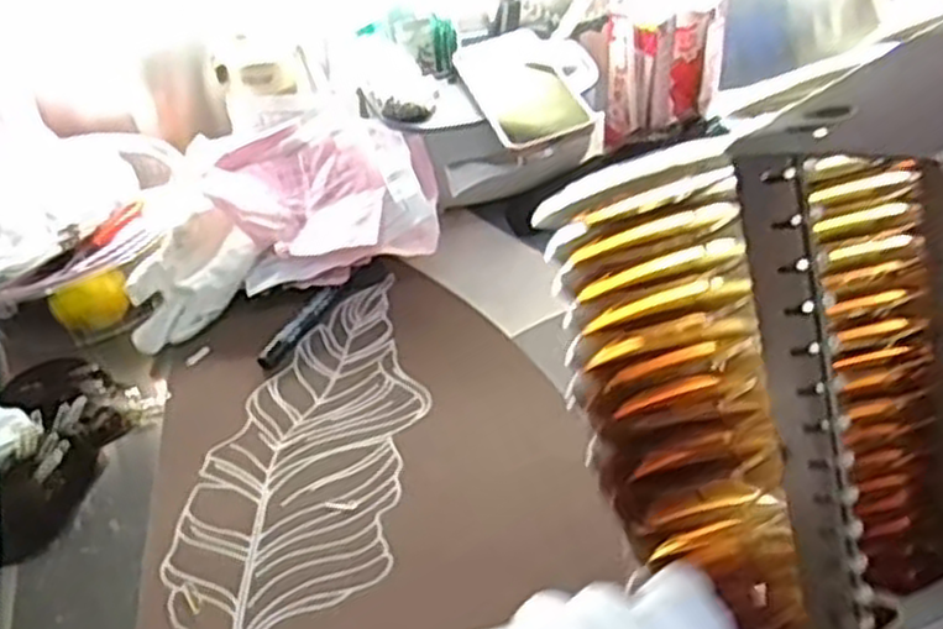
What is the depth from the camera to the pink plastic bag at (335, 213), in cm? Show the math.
Opposite edges: (230, 219), (429, 161)
Real size across the view: about 18.0 cm
Size in the image = sqrt((429 - 230)^2 + (219 - 161)^2) = 207 px
Focal length: about 940 px
Depth = focal length * real size / size in the image = 940 * 18.0 / 207 = 81.7 cm
